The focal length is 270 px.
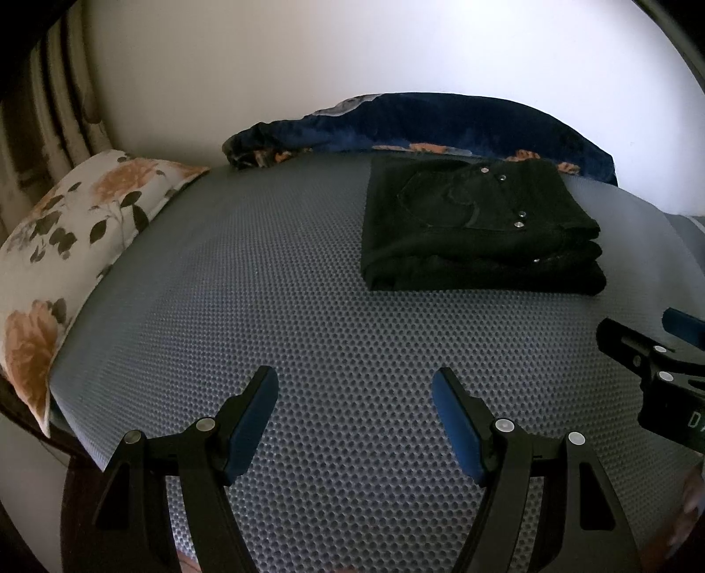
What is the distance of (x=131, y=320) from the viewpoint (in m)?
0.256

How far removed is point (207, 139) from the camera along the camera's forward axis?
56.0cm

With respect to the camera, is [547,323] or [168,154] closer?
[547,323]

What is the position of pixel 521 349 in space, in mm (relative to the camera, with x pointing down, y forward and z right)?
(40, 179, 132)

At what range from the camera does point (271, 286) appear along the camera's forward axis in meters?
0.258

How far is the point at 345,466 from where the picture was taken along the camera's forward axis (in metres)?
0.147

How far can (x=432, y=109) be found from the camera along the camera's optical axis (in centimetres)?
36.6

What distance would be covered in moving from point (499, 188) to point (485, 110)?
0.221 meters

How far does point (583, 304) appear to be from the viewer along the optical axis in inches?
7.66

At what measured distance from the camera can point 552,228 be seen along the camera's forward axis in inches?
8.24

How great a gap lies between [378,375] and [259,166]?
1.590 ft

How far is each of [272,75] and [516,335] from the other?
2.121 feet

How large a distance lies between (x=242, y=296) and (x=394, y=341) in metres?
0.153

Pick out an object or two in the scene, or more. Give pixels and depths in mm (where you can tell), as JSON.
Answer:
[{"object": "floral pillow", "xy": [62, 256]}, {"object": "grey dotted mat", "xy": [273, 318], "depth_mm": 232}, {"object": "dark blue floral blanket", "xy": [419, 124], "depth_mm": 384}, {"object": "curtain", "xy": [40, 102]}]

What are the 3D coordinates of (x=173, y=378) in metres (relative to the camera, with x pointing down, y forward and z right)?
(0.072, 0.200, -0.161)

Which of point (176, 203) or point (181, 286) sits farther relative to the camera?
point (176, 203)

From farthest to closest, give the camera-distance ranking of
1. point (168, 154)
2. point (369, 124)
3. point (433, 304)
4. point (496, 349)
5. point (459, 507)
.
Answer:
point (168, 154)
point (369, 124)
point (433, 304)
point (496, 349)
point (459, 507)

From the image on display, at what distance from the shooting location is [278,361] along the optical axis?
0.203m
